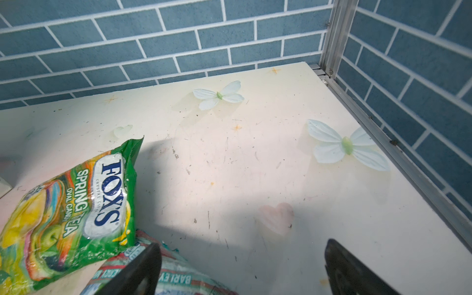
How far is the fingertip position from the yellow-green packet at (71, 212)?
7.2 in
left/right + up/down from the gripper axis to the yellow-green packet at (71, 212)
left: 6.6 in; down: 1.4 in
